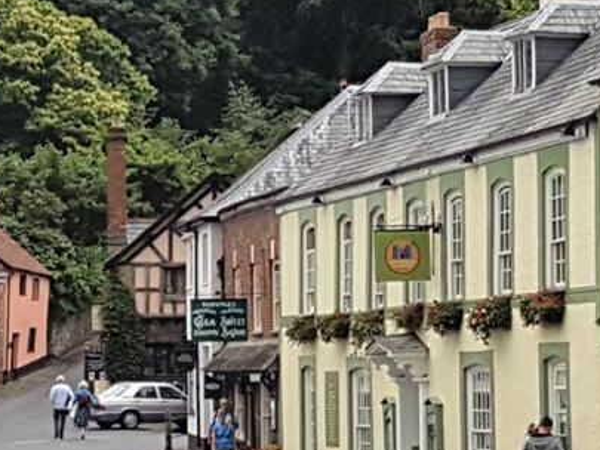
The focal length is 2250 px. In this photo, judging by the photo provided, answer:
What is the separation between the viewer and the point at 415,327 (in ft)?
116

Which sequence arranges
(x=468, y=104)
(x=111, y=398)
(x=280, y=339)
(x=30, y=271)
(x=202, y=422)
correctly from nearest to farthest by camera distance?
(x=468, y=104) → (x=280, y=339) → (x=202, y=422) → (x=111, y=398) → (x=30, y=271)

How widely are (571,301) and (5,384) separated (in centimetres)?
4786

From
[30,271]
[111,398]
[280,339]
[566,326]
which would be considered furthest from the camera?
[30,271]

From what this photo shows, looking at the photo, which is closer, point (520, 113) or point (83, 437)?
point (520, 113)

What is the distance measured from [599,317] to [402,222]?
302 inches

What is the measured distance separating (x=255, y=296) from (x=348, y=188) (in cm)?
1000

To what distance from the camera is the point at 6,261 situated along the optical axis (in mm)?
74576

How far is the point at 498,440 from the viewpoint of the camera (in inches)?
1259

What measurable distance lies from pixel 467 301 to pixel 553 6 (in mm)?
4572

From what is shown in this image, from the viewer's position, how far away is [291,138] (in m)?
50.4

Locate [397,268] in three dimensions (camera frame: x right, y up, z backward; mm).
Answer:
(1472, -658, -33813)

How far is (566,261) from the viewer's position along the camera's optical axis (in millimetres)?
30002

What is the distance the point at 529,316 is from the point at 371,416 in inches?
311

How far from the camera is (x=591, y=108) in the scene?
94.3 feet

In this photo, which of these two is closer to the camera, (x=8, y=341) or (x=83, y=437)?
(x=83, y=437)

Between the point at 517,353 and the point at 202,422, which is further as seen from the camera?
the point at 202,422

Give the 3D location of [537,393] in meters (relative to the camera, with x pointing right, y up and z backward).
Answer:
(3.24, -2.30, -30.73)

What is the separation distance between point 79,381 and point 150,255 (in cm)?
616

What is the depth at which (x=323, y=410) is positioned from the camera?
4044cm

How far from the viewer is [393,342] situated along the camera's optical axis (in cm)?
3542

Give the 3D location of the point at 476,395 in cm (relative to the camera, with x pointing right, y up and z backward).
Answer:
(261, -254, -3333)

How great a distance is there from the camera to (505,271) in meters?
32.3
